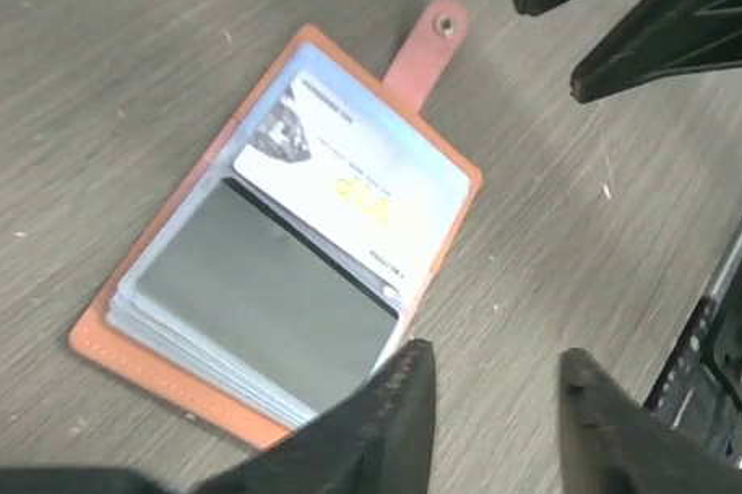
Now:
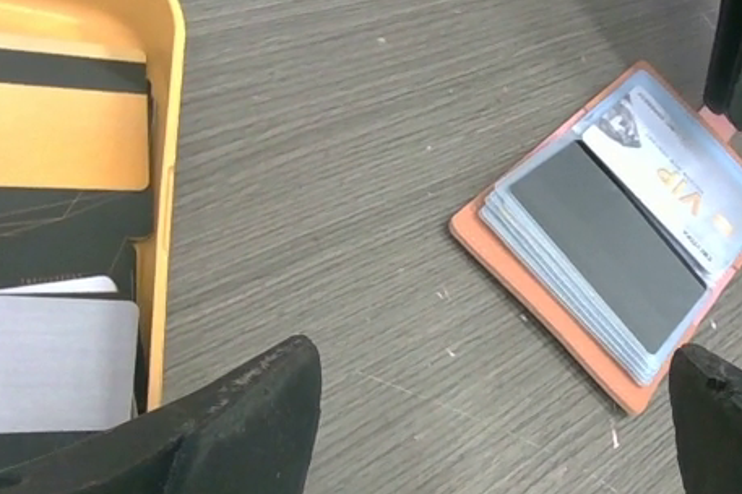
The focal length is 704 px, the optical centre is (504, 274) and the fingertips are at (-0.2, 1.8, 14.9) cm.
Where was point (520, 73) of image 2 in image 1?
[140, 83]
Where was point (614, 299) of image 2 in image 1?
[285, 374]
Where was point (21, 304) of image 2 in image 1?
out of view
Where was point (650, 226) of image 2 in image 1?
[326, 264]
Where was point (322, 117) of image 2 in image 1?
out of view
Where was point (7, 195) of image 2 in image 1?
out of view
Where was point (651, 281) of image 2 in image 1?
[332, 334]
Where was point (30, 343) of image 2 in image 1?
out of view
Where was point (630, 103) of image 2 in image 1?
[293, 98]
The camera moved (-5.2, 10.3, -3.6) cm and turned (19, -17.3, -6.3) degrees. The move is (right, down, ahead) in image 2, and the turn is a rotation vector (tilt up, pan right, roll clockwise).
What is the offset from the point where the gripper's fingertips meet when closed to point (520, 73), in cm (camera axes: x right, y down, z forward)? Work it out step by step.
Same point in image 1: (140, 83)
Lens distortion: small
Corrected for the turn = (140, 83) rotated by (-19, 17.3, 6.3) degrees = (396, 306)
Shift in y = 306 - 73 = 233 px
Pixels from centre = 306 - 274 = 32 px
Depth = (focal length * move down - pixels from centre * move ahead) / shift = (704 * 10.3 - 32 * (-3.6)) / 233 = (7251.2 - (-115.2)) / 233 = 7366.4 / 233 = 31.6 cm
Right of the camera = (x - centre x) * depth / focal length = (520 - 504) * 31.6 / 704 = 0.7 cm
Down from the camera = (y - centre y) * depth / focal length = (73 - 274) * 31.6 / 704 = -9.0 cm
Offset = (right, down, depth) - fingertips = (0.7, -9.0, 31.6) - (-0.2, 1.8, 14.9) = (0.9, -10.8, 16.7) cm
Is that point where the fingertips would close? no
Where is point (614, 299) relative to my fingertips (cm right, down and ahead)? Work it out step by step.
Same point in image 1: (285, 374)
Lens distortion: small
Corrected for the turn = (285, 374) rotated by (-19, 17.3, 6.3) degrees = (472, 608)
Shift in y = 608 - 299 = 309 px
Pixels from centre = 608 - 274 = 334 px
Depth = (focal length * move down - pixels from centre * move ahead) / shift = (704 * 10.3 - 334 * (-3.6)) / 309 = (7251.2 - (-1202.4)) / 309 = 8453.6 / 309 = 27.4 cm
Right of the camera = (x - centre x) * depth / focal length = (614 - 504) * 27.4 / 704 = 4.3 cm
Down from the camera = (y - centre y) * depth / focal length = (299 - 274) * 27.4 / 704 = 1.0 cm
Offset = (right, down, depth) - fingertips = (4.3, 1.0, 27.4) - (-0.2, 1.8, 14.9) = (4.5, -0.8, 12.5) cm
Is that point where the fingertips would close? no
